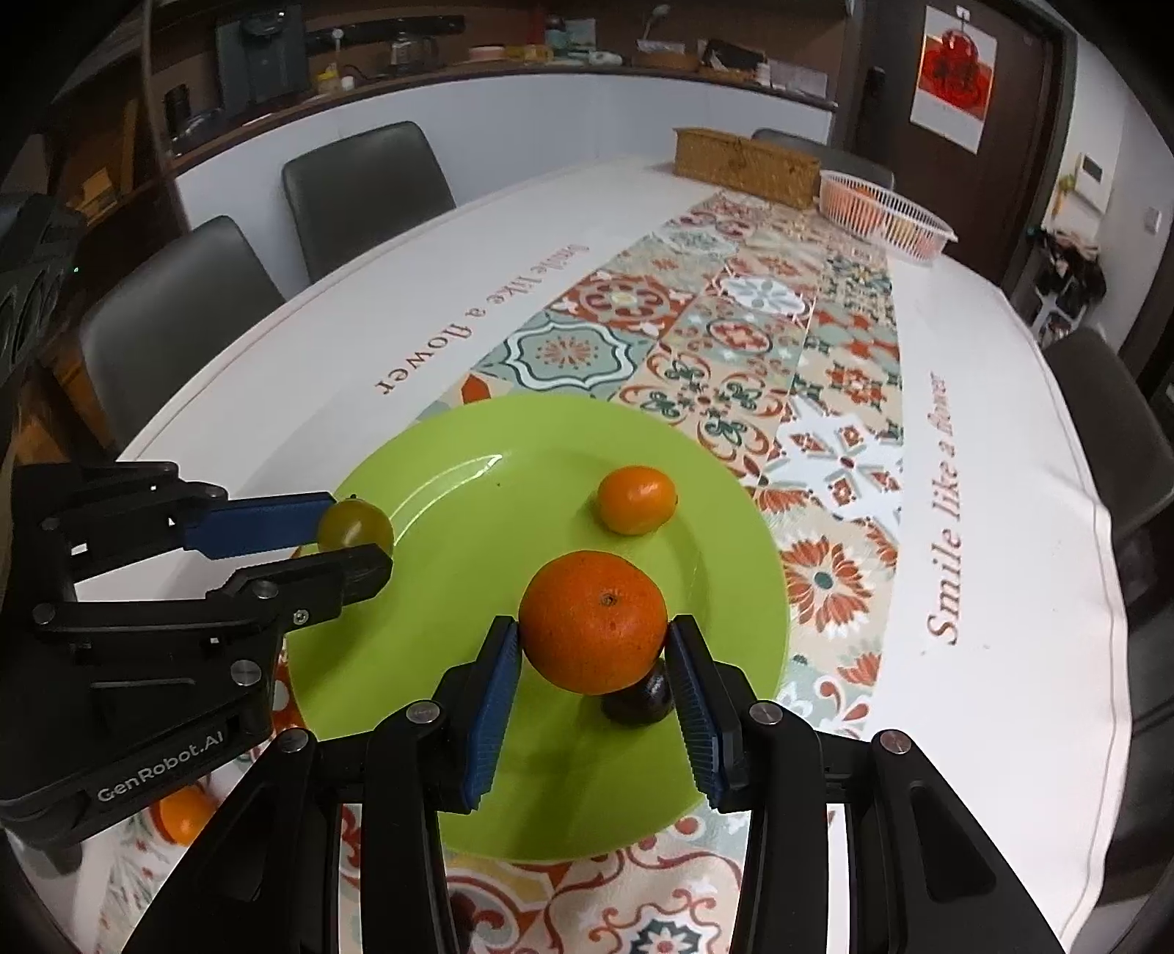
1. If this picture were projected onto a screen, which side would the green fruit at 352,521 be on for the audience in front: right or left? Return JSON.
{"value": "left"}
2. A person stands in front of the camera, facing it. Which of their hands, left or right, is nearer to the green fruit at 352,521? Return JSON.
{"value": "right"}
